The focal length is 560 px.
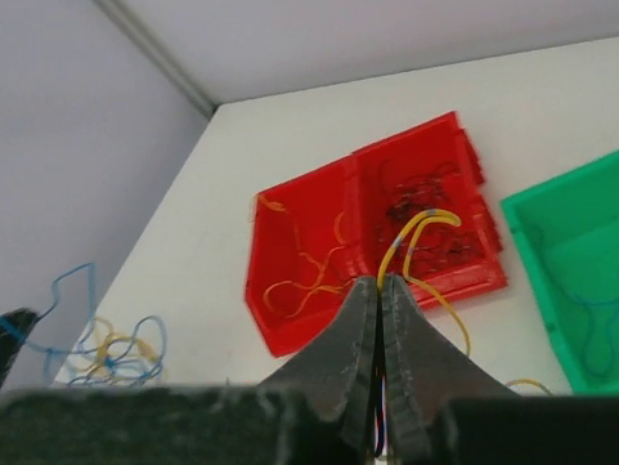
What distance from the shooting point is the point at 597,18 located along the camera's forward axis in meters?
0.587

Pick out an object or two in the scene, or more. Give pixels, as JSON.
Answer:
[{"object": "yellow wire", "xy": [413, 226]}]

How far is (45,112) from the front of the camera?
0.840 m

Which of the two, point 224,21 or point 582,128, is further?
point 224,21

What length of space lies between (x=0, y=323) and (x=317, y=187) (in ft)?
1.007

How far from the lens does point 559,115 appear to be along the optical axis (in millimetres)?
557

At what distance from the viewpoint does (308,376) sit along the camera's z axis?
82 millimetres

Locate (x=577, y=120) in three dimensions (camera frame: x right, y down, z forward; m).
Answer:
(0.276, -0.116, 0.540)

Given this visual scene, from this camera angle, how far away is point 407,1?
680 mm

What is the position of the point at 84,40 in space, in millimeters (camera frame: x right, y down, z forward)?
(-336, -290, 882)

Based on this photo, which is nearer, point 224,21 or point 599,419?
point 599,419

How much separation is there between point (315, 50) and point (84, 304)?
1.677 ft

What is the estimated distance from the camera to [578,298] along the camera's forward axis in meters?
0.432

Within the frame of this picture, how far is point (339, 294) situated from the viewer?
57.4 centimetres

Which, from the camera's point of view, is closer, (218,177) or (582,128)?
(582,128)

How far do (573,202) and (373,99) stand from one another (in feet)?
1.260

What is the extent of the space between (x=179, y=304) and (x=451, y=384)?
67.6 cm

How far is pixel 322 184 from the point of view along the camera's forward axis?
1.962 feet
